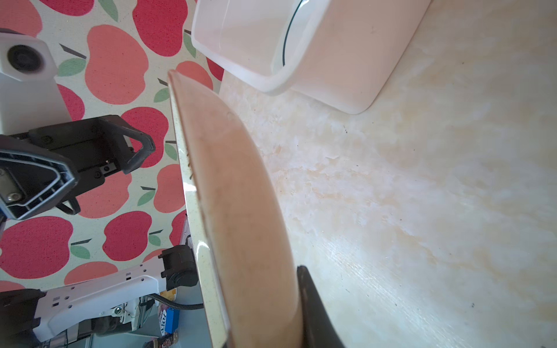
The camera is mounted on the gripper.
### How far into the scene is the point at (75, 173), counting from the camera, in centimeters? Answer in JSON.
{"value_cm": 15.0}

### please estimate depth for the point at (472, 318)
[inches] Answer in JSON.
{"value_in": 7.8}

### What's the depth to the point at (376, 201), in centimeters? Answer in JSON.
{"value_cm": 27.3}

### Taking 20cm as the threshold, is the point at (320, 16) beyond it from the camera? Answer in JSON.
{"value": false}

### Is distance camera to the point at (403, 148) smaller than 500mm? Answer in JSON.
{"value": true}

